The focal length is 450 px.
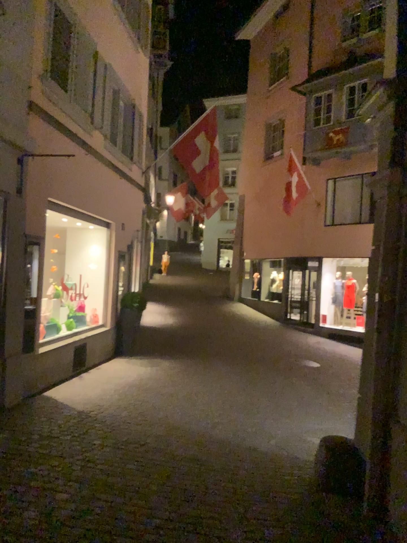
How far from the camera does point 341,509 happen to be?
3424 mm

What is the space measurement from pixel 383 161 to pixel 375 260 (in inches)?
35.2

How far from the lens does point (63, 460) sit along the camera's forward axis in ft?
12.8

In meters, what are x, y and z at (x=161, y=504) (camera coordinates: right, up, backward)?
(-0.31, -1.77, -3.37)

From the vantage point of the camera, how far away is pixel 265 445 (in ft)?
15.7

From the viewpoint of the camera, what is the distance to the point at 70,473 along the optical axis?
367cm

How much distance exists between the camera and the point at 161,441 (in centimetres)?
466

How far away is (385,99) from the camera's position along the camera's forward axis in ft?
12.4

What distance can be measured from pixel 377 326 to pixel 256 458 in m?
1.91

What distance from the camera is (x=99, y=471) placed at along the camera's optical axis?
378 centimetres

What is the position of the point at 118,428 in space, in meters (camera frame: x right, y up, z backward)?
(-0.90, -1.74, -4.85)

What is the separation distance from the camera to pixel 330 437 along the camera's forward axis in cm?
396

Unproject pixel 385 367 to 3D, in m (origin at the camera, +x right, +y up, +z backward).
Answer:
(1.36, -0.75, -3.38)

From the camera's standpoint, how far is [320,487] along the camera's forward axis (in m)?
3.72
